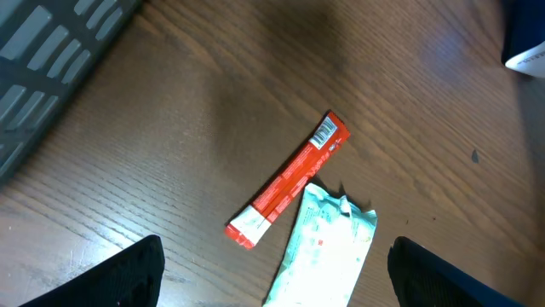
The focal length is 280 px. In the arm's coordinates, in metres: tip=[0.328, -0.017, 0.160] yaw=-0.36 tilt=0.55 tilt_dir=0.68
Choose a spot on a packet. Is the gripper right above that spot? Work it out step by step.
Packet: pixel (334, 229)
Going straight down, the gripper lands at: (220, 191)
Offset right in the picture ≈ 0.101 m
Offset up in the picture ≈ -0.035 m
Picture right, in the arm's axes = (cos(yaw), sin(yaw)) = (cos(-0.36), sin(-0.36)) = (0.936, -0.352)
Picture up, in the arm's axes = (-sin(yaw), cos(yaw)) = (0.352, 0.936)
Move = offset right × picture right + offset up × picture up = 0.101 × (0.936, -0.352) + (-0.035) × (0.352, 0.936) = (0.082, -0.068) m
Target = tip + move = (0.328, -0.017) + (0.082, -0.068) = (0.410, -0.085) m
Length of the move = √(0.082² + (-0.068)²) = 0.107 m
Lined up (within 0.02 m)? 0.107 ≥ 0.02, so no
